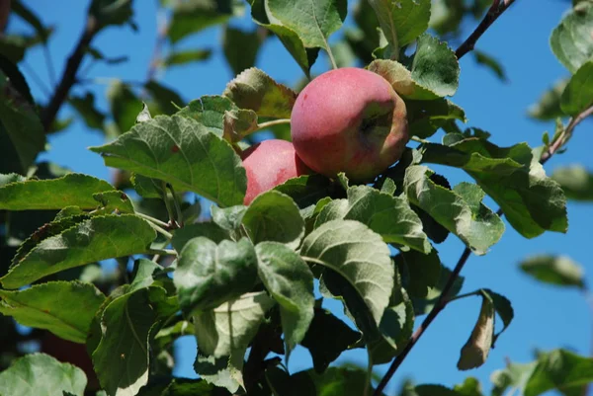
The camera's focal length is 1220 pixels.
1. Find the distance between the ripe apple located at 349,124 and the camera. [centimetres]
66.5
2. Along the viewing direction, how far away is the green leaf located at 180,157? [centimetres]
62.8
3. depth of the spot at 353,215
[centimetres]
62.4
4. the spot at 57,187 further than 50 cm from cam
yes
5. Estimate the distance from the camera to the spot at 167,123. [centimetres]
61.8
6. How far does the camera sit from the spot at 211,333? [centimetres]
63.3
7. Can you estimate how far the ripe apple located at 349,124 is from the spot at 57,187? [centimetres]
16.4
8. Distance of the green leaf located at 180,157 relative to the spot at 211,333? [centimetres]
9.2
